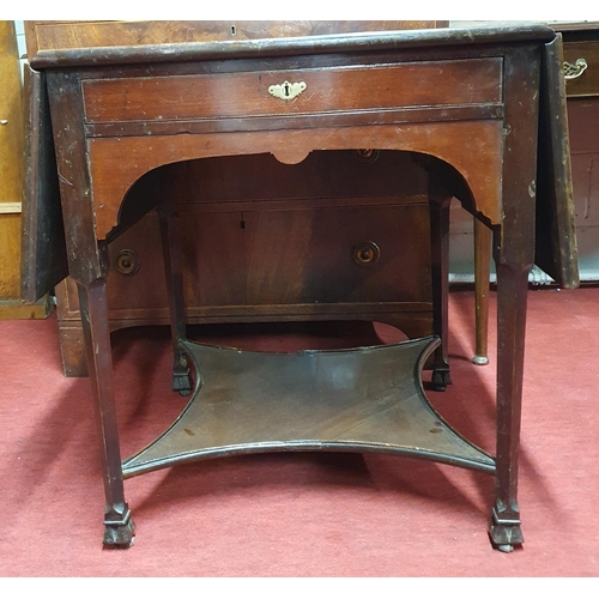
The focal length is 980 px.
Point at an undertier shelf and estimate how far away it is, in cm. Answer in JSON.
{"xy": [310, 405], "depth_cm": 154.7}
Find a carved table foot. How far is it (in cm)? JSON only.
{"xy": [504, 533], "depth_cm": 132.8}
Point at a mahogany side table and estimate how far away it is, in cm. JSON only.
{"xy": [289, 120], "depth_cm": 121.0}
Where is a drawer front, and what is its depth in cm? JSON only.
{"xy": [309, 97], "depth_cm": 120.2}
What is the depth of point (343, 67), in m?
1.192
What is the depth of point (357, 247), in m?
1.887
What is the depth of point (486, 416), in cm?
167.5
